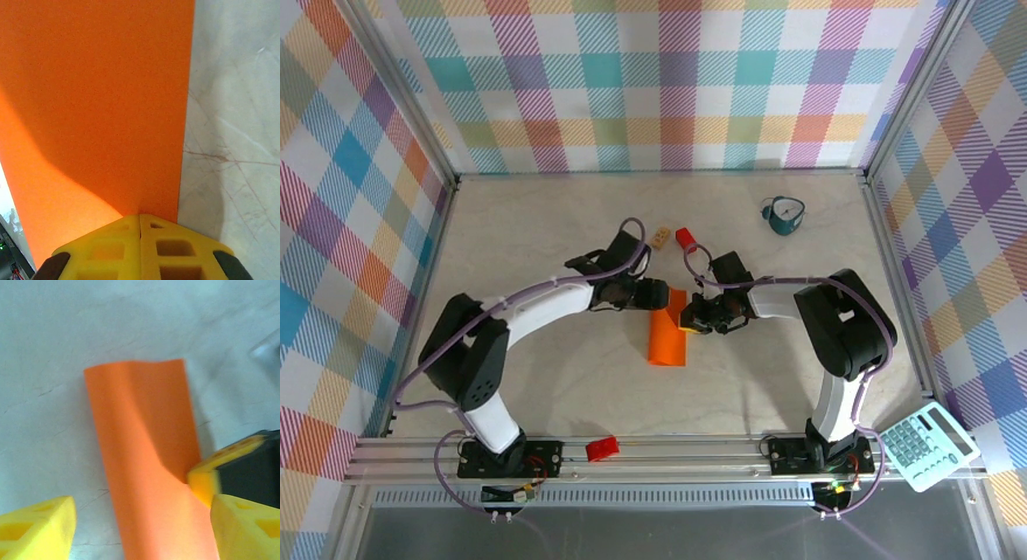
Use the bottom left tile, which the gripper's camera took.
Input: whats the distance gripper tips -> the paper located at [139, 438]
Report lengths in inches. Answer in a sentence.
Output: The distance separating the paper located at [139, 438] from the fingertips is 3.0 in.
